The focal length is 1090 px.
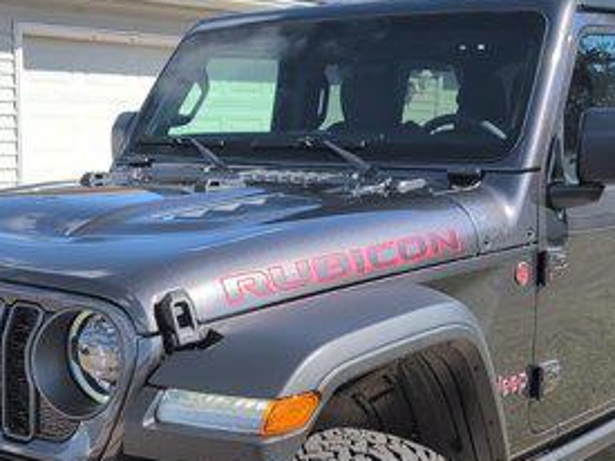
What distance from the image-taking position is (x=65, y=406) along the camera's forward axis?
2.28 meters

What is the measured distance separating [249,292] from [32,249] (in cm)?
53

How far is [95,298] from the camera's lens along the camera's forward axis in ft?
7.43

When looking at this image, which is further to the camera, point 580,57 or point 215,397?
point 580,57

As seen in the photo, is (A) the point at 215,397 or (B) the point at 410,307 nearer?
(A) the point at 215,397

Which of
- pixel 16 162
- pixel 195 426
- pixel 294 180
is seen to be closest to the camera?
pixel 195 426

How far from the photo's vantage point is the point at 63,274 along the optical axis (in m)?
2.34

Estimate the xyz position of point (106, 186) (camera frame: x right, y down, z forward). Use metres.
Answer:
(-0.64, -0.14, 3.47)

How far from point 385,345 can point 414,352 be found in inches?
6.9

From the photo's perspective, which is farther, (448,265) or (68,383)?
(448,265)

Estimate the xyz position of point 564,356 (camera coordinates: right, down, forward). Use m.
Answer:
(0.80, 0.40, 3.48)

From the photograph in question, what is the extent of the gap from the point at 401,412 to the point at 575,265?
2.82ft

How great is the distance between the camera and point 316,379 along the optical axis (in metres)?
2.22

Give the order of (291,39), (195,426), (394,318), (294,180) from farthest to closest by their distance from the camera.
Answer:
1. (291,39)
2. (294,180)
3. (394,318)
4. (195,426)

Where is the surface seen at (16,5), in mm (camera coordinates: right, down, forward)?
(-2499, -1926, 9395)

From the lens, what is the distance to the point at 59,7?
31.9ft

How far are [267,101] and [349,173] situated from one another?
0.73 meters

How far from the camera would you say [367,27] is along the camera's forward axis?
12.5 ft

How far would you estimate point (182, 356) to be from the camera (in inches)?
87.9

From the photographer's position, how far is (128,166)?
4058 mm

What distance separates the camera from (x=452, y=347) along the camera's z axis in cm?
275

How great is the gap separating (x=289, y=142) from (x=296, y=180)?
353mm

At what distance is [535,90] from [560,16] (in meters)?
0.27
